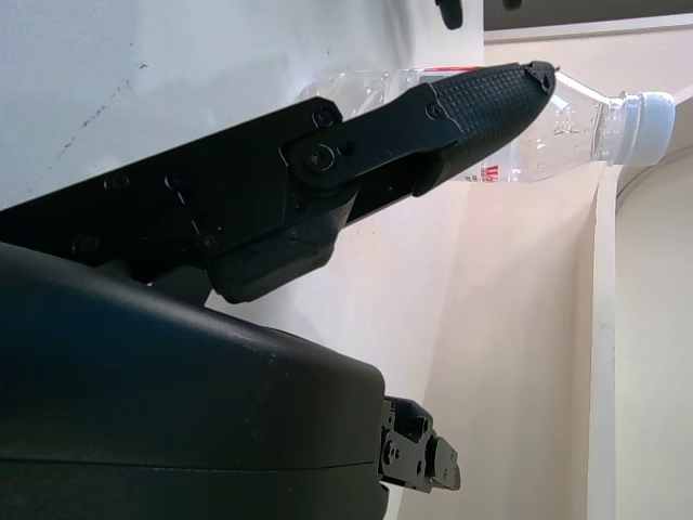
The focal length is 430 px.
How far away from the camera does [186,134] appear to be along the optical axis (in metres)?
0.147

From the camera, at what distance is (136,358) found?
0.052 meters

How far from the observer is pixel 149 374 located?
5.3 cm

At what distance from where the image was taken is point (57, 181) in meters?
0.109

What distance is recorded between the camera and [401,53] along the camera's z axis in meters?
0.332
